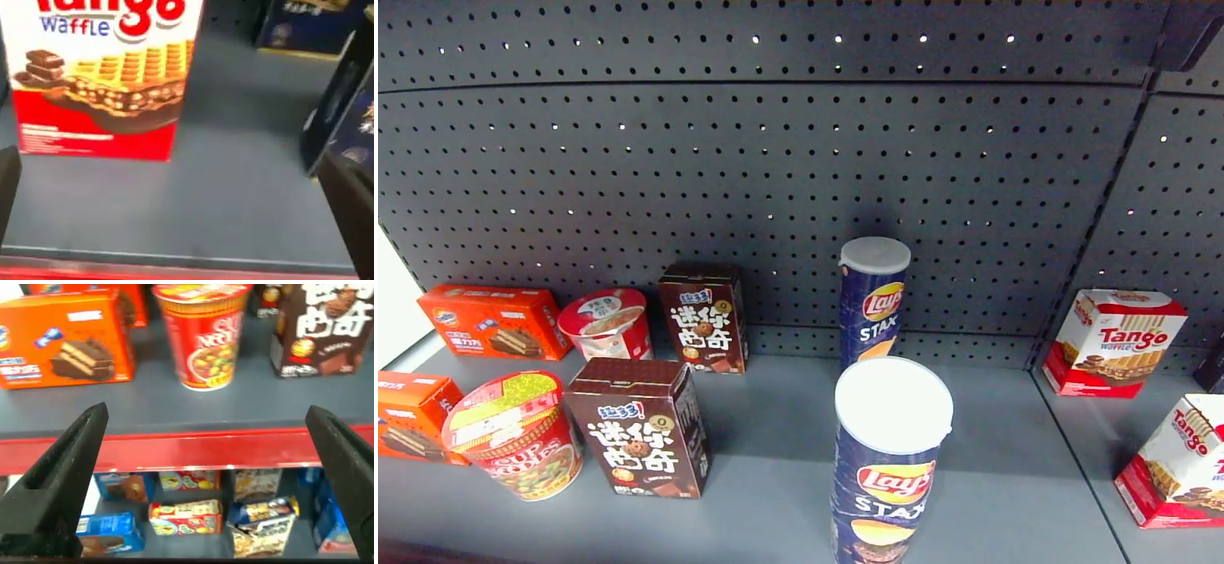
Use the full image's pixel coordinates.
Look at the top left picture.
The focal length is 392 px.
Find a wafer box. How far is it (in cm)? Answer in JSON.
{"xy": [99, 60], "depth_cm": 21.0}
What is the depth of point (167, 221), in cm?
23.2
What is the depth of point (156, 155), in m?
0.263
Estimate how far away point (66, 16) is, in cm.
19.2
